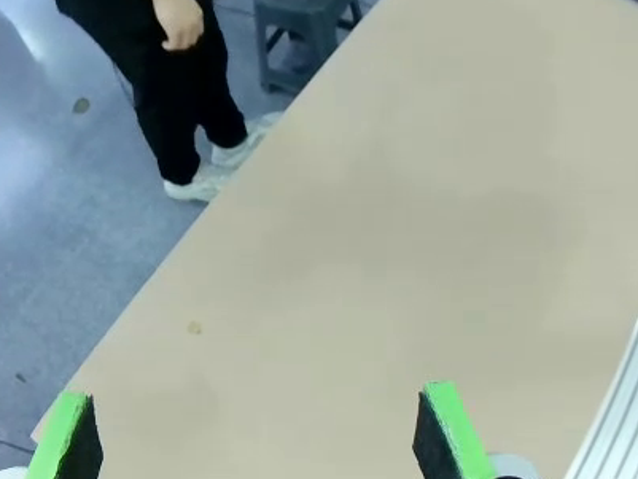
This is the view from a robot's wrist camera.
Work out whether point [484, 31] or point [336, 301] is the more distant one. point [484, 31]
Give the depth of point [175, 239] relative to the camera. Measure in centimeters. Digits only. 183.7
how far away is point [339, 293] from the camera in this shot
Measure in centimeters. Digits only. 74.3
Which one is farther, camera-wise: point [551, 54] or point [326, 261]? point [551, 54]
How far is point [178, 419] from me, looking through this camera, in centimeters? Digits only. 68.6
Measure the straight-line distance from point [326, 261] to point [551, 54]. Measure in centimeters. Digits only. 53.0
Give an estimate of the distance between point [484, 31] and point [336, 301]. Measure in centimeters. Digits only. 54.8
